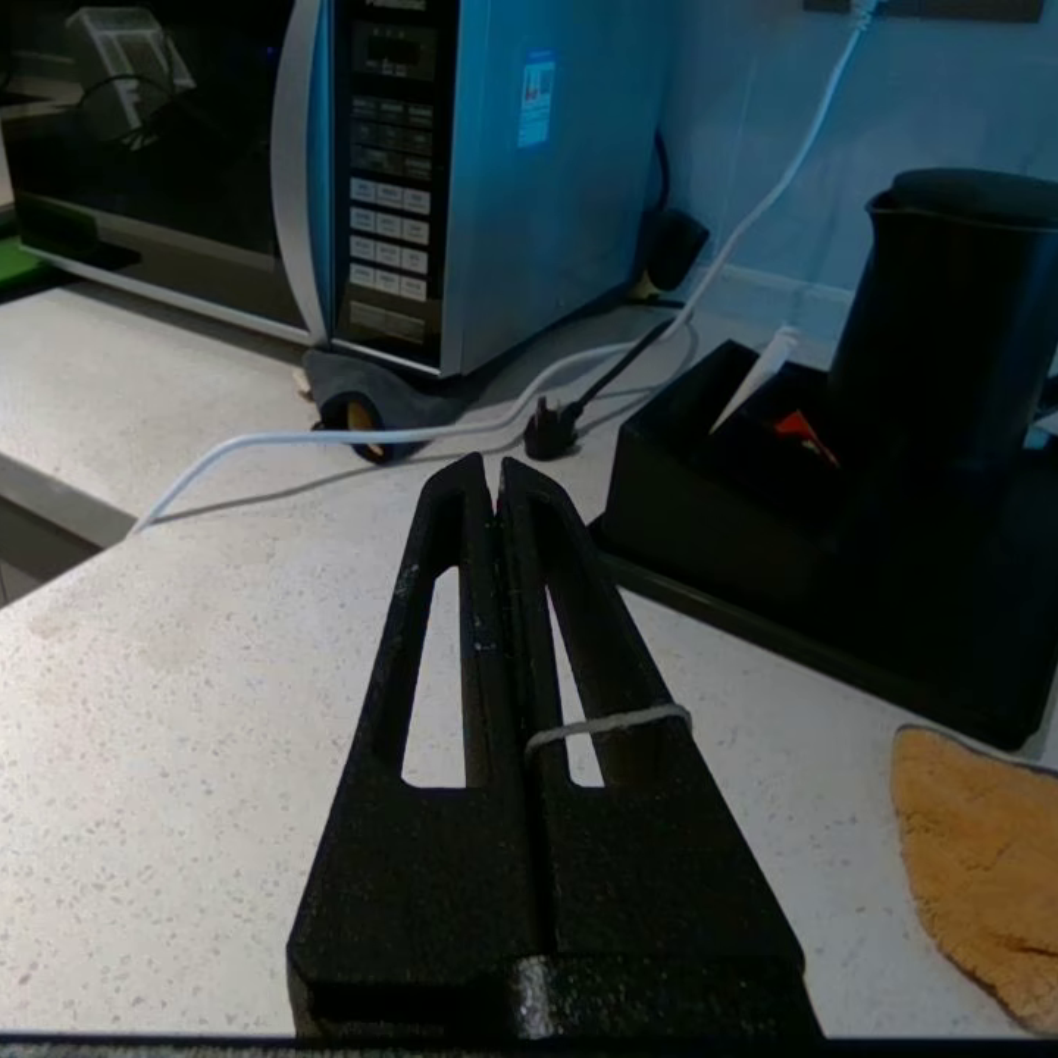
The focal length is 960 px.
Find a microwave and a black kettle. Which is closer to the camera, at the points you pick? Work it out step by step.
Microwave: pixel (346, 171), depth ≈ 65.0 cm
Black kettle: pixel (941, 384), depth ≈ 58.5 cm
Comparison: 58.5 < 65.0
Closer: black kettle
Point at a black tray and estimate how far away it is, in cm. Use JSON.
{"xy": [914, 597], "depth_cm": 51.7}
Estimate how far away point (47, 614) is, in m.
0.504
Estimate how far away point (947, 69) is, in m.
0.736
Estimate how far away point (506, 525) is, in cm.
11.0
